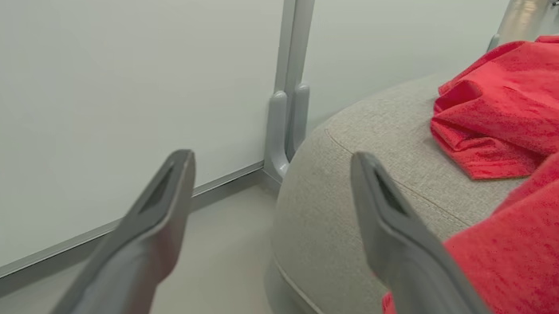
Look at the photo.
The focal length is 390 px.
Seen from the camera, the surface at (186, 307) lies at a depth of 61 cm.
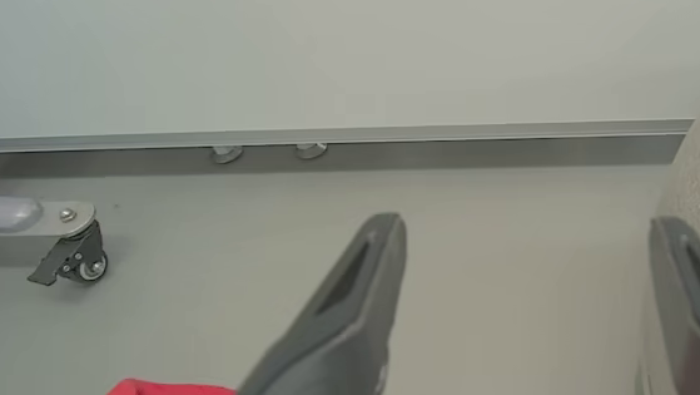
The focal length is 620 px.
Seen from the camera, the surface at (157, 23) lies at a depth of 64 cm.
